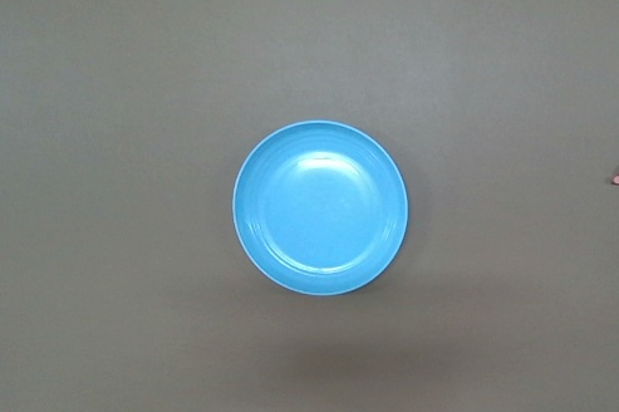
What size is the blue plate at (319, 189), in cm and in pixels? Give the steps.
True size ≈ 19.6 cm
Edge pixels: (320, 121), (320, 294)
Size in the image = 294 − 121 = 173 px
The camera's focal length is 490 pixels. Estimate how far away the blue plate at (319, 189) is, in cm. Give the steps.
Distance from the camera = focal length × true size ÷ size in the image = 490 × 19.6 ÷ 173 = 55.5 cm
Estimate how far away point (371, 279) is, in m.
0.569
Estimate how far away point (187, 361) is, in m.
0.612
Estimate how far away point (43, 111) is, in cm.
54.5
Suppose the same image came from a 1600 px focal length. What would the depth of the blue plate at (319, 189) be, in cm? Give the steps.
Distance from the camera = focal length × true size ÷ size in the image = 1600 × 19.6 ÷ 173 = 181.3 cm
